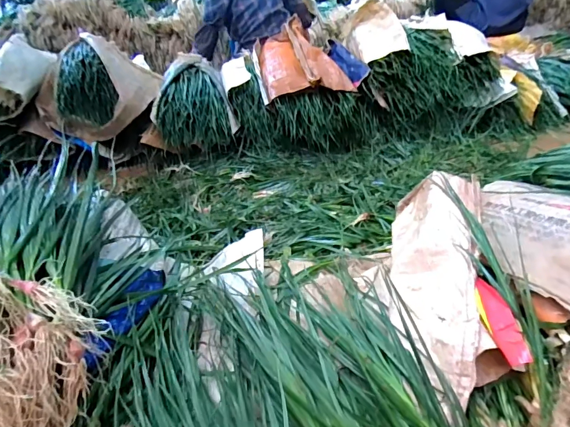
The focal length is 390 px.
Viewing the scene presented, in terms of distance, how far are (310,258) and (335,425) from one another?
0.540 metres

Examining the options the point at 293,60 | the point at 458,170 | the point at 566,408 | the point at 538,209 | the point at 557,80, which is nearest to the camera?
the point at 566,408

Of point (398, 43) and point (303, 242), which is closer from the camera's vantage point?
point (303, 242)

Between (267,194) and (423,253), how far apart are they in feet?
2.140

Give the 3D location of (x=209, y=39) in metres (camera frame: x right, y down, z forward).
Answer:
(-0.443, -1.019, 2.264)

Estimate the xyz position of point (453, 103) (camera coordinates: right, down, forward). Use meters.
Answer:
(0.751, -0.490, 1.725)

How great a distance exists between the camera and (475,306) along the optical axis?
61.8 centimetres

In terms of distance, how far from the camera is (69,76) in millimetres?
1644

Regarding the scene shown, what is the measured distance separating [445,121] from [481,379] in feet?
4.466

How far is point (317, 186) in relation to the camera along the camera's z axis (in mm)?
1333

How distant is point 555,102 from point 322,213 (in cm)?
163.7

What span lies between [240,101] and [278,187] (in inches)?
19.96

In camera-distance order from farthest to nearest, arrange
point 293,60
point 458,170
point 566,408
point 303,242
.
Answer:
point 293,60 → point 458,170 → point 303,242 → point 566,408

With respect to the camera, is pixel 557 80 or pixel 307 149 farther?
pixel 557 80

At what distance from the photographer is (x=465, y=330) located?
59.4 centimetres

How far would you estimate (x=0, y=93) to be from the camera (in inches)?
59.80

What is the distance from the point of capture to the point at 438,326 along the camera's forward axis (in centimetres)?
62.5

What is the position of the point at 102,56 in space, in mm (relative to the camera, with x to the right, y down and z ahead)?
(-790, -682, 1677)

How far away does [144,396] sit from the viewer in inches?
19.27

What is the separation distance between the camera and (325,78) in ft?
5.194

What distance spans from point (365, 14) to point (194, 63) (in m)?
0.875

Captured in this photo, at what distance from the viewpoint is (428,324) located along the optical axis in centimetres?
63.9
